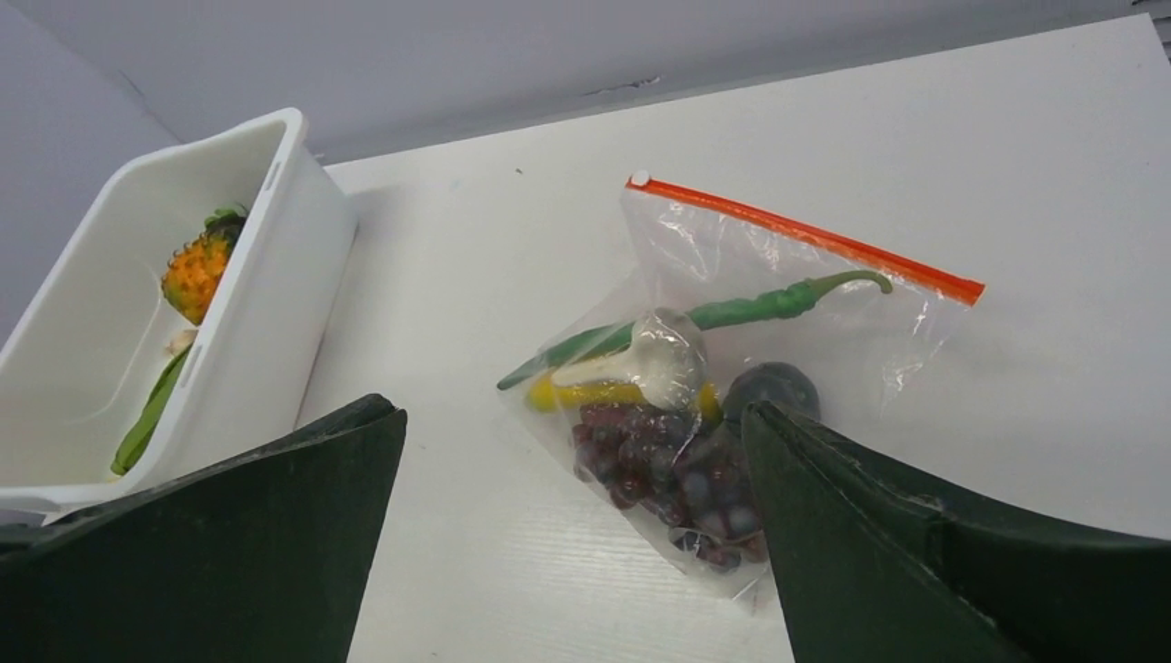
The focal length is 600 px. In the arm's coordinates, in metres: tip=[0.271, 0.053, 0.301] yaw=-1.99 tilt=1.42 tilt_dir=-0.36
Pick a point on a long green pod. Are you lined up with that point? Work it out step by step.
Long green pod: pixel (786, 303)
Going straight down, the gripper lands at: (734, 560)
Offset right in the picture ≈ 0.057 m
Offset up in the picture ≈ 0.153 m
Picture right, in the arm's axes = (cos(yaw), sin(yaw)) = (cos(-1.99), sin(-1.99)) = (-0.407, -0.913)
Picture up, in the arm's axes = (-sin(yaw), cos(yaw)) = (0.913, -0.407)
Move = offset right * picture right + offset up * picture up = 0.057 * (-0.407, -0.913) + 0.153 * (0.913, -0.407) = (0.116, -0.114) m
Goal = tip + move = (0.271, 0.053) + (0.116, -0.114) = (0.387, -0.061) m
Distance to move = sqrt(0.116^2 + (-0.114)^2) = 0.163 m
Lined up (within 0.02 m)? 0.163 >= 0.02, so no
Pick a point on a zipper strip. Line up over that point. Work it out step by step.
Zipper strip: pixel (953, 286)
Going straight down, the gripper lands at: (734, 560)
Offset right in the picture ≈ 0.148 m
Offset up in the picture ≈ 0.133 m
Picture right, in the arm's axes = (cos(yaw), sin(yaw)) = (cos(-1.99), sin(-1.99)) = (-0.407, -0.913)
Picture up, in the arm's axes = (-sin(yaw), cos(yaw)) = (0.913, -0.407)
Move = offset right * picture right + offset up * picture up = 0.148 * (-0.407, -0.913) + 0.133 * (0.913, -0.407) = (0.061, -0.189) m
Goal = tip + move = (0.271, 0.053) + (0.061, -0.189) = (0.332, -0.136) m
Distance to move = sqrt(0.061^2 + (-0.189)^2) = 0.199 m
Lined up already (within 0.02 m)? 0.199 >= 0.02, so no
